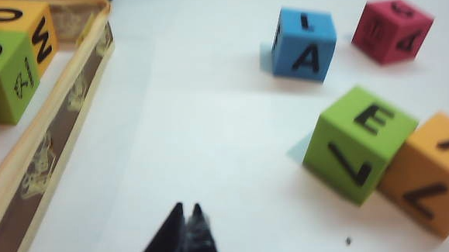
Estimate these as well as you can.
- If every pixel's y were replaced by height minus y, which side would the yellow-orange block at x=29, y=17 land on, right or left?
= left
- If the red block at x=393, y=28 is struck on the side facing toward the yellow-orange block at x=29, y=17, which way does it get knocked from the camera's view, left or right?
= right
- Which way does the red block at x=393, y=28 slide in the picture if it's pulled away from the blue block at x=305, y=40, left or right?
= right
